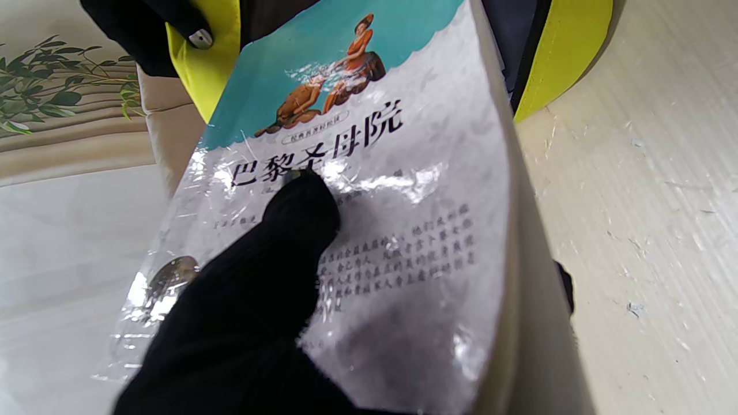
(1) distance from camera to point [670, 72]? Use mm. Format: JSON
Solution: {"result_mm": 169}
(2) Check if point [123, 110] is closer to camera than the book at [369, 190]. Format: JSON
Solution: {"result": false}
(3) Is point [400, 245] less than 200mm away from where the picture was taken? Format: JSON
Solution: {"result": true}
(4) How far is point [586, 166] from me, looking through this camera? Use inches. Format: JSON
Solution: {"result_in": 9.0}
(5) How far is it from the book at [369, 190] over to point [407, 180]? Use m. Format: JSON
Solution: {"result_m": 0.014}
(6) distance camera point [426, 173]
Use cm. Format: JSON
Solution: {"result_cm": 10.0}
